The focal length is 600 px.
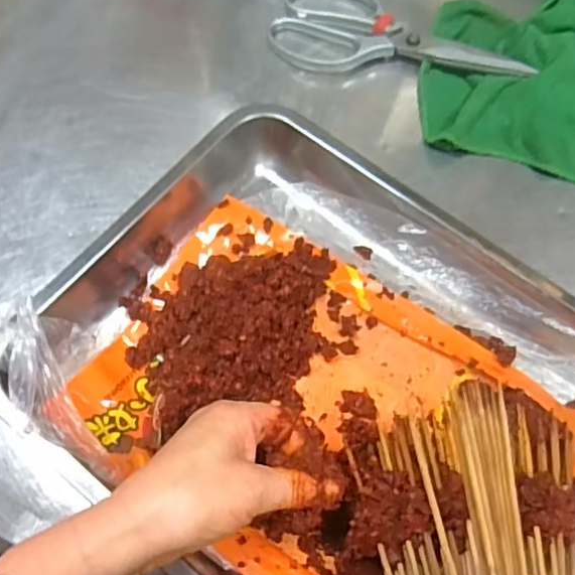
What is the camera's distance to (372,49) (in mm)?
519

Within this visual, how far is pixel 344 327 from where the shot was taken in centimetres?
42.6

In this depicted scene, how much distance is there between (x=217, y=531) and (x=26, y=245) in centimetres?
29.1

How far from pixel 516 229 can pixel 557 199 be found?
4.6 cm

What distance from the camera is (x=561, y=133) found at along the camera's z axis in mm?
479

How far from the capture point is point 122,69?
21.13 inches

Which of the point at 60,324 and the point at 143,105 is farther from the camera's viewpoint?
the point at 143,105

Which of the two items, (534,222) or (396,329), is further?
(534,222)

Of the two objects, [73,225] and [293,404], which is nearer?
[293,404]

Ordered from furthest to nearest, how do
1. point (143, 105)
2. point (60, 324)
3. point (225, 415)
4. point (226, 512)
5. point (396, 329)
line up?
point (143, 105)
point (396, 329)
point (60, 324)
point (225, 415)
point (226, 512)

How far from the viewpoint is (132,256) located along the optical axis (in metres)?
0.46

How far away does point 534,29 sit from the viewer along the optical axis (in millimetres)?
500

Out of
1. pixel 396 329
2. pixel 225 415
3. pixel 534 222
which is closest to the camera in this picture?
pixel 225 415

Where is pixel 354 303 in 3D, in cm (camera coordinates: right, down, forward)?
(4.8, 1.2, 43.5)

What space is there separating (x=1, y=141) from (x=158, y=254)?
0.597ft

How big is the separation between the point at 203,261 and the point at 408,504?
21.6 cm

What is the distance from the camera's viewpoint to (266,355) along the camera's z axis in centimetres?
40.9

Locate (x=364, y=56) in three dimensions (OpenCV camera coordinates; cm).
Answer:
(6.5, -19.6, 52.3)

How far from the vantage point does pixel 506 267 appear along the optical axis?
1.374 ft

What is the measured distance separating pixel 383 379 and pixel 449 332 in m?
0.06

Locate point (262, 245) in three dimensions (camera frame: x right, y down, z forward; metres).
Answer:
(-0.019, -0.031, 0.444)

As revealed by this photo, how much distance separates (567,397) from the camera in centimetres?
41.5

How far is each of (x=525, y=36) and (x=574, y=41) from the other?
44 mm
